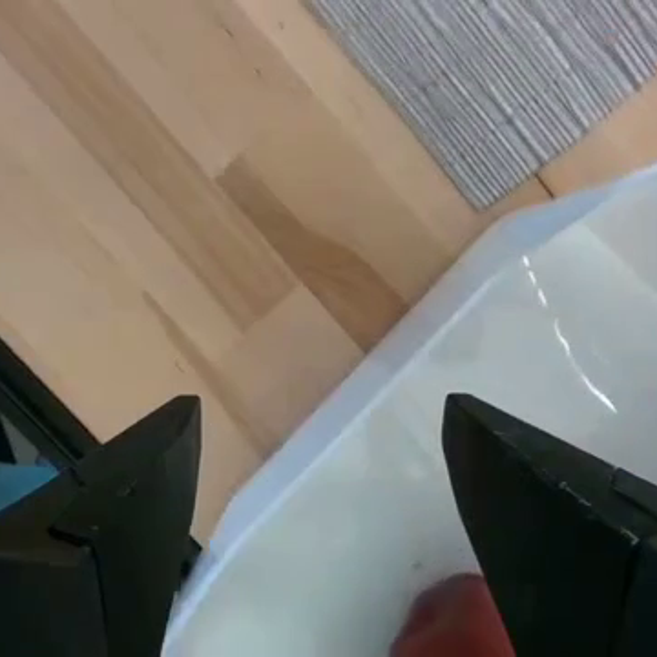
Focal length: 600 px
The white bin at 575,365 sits 13.7 centimeters from the gripper's fingertips.
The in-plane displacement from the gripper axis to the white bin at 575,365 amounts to 9.3 centimeters to the right and 3.0 centimeters down.
